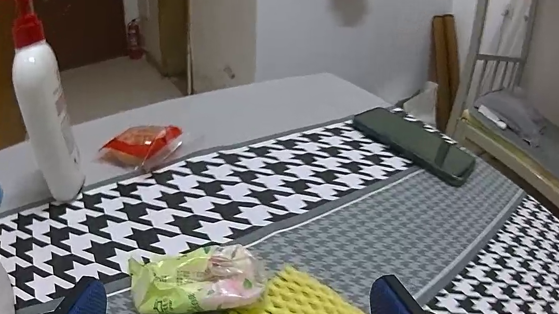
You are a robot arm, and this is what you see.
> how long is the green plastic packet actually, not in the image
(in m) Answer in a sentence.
It comes to about 0.080 m.
